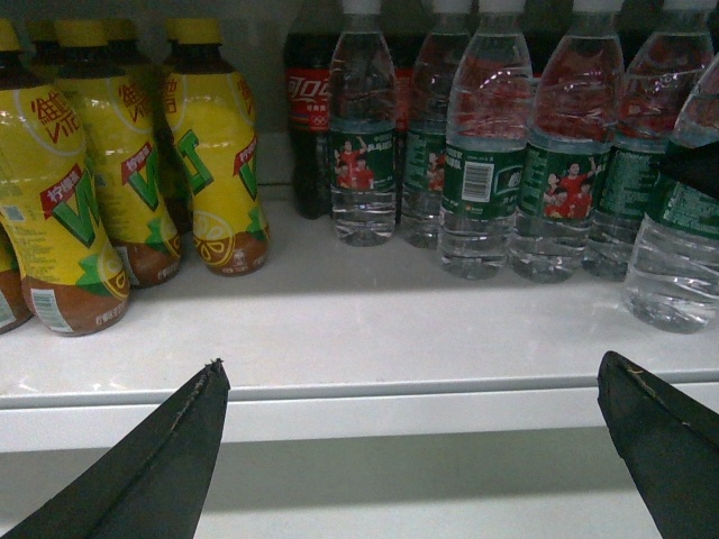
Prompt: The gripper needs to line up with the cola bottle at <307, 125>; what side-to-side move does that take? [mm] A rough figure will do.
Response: left by 69mm

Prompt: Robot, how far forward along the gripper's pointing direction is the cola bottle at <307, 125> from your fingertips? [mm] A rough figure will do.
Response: 393mm

